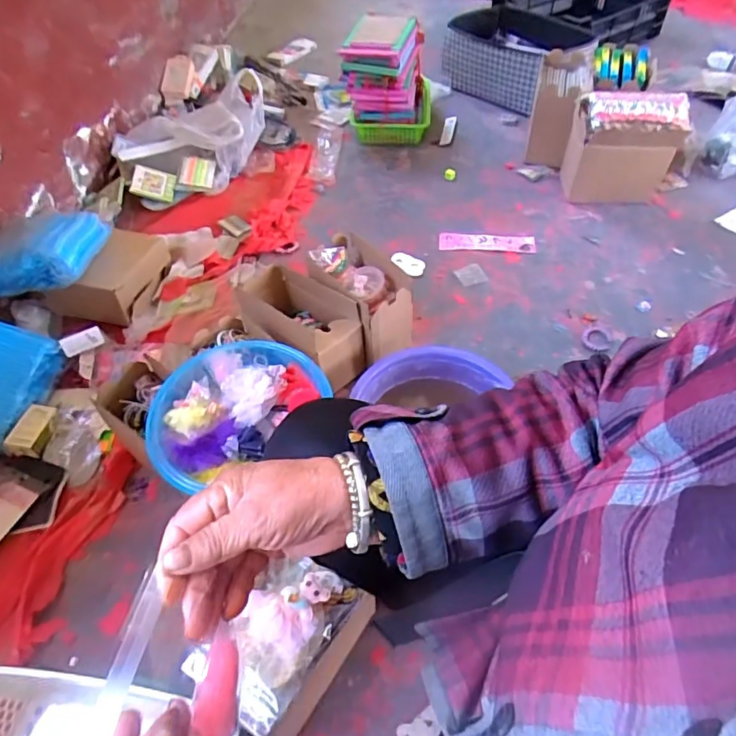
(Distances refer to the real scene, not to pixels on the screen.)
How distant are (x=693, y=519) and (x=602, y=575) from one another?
0.054 metres

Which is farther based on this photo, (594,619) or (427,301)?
(427,301)

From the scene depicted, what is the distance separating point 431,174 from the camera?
1462 mm

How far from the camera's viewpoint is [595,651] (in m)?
0.210

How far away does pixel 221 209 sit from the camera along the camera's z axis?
1.440m

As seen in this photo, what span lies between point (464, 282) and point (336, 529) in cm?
93.6

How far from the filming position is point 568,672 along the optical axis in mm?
212

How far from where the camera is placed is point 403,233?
1.319m

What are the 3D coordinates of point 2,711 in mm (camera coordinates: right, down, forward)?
(-415, 390, 618)

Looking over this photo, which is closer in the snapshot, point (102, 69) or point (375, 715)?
point (375, 715)

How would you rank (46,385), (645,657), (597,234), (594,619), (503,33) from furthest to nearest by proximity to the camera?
(503,33)
(597,234)
(46,385)
(594,619)
(645,657)

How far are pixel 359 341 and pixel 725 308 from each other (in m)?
0.728

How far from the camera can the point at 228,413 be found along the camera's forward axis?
2.335 ft

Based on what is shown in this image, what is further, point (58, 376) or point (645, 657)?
point (58, 376)

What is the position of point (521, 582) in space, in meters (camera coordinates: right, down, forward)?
(0.084, 0.116, 0.280)

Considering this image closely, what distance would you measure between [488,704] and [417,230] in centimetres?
116.0

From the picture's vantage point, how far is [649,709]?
0.180 m

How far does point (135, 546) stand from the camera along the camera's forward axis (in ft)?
2.710

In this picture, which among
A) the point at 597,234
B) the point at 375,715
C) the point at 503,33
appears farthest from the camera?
the point at 503,33

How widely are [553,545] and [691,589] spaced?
0.305ft

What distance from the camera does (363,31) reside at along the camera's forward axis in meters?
1.514

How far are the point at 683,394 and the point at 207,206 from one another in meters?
1.405

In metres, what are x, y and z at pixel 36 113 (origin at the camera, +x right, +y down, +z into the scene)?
(-0.759, -0.585, 1.201)
